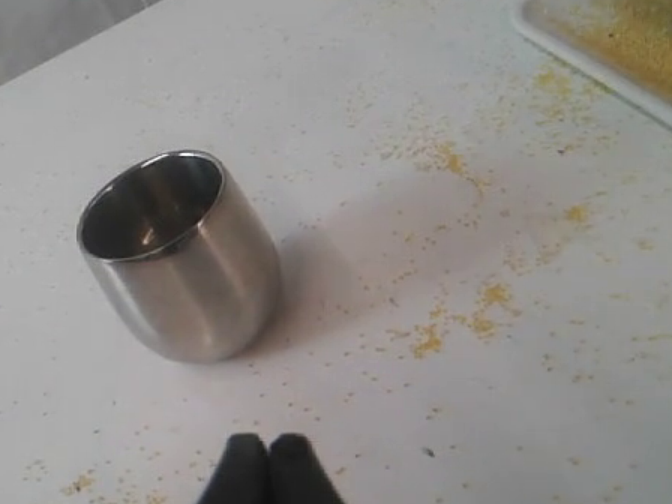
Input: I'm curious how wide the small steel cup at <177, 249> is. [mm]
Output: Around 69 millimeters across.
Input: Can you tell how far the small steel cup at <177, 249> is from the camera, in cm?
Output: Somewhere near 27.8 centimeters.
